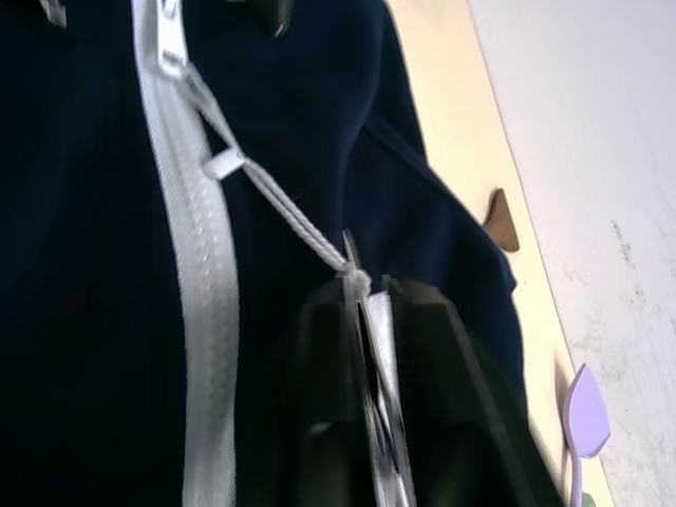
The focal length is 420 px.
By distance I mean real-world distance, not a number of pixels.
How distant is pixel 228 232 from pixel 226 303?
17 mm

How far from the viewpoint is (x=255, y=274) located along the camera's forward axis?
0.325 feet

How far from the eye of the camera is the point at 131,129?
0.320ft

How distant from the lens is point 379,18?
6.59 inches

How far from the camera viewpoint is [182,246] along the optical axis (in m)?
0.092

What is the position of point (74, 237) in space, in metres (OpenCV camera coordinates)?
(-0.053, -0.003, 0.085)

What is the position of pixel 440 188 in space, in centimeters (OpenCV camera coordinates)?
(4.5, -2.7, 17.3)

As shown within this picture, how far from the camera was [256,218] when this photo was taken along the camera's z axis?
10.4cm

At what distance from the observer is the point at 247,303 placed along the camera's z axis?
0.096 m

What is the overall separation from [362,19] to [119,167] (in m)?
0.112

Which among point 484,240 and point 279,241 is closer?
point 279,241

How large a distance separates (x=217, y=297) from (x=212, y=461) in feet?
0.108

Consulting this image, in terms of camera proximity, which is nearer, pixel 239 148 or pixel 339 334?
pixel 339 334

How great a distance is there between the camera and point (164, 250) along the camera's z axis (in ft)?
0.297

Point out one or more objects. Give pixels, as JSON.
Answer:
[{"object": "white cord", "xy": [280, 205]}]

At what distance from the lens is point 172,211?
3.69 inches
